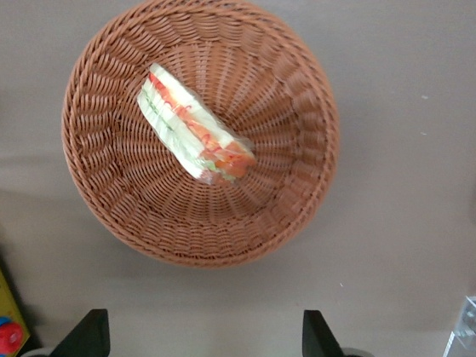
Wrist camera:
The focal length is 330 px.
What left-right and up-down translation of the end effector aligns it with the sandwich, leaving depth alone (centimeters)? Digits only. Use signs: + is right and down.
[-2.0, -9.2]

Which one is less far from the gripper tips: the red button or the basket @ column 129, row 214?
basket

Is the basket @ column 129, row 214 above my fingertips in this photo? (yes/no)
Yes.

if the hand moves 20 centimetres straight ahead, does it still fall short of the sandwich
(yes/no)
No.

